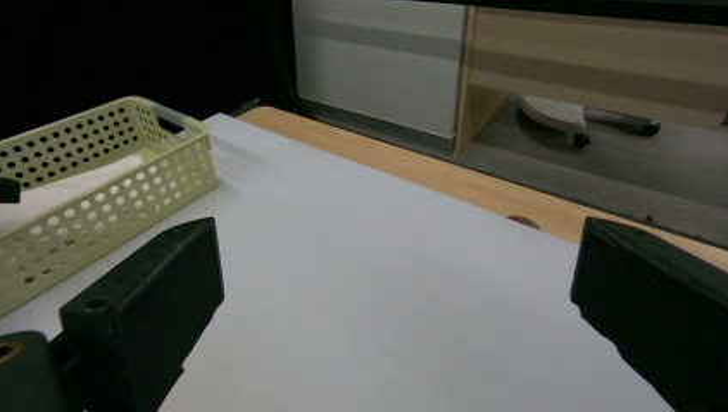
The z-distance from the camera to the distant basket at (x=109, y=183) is 39 cm.
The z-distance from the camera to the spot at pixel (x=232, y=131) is 63 cm.
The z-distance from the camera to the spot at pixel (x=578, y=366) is 29 cm.
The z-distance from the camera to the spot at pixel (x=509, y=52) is 128 cm.
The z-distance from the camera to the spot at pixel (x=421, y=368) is 30 cm.
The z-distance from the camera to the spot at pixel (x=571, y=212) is 46 cm.
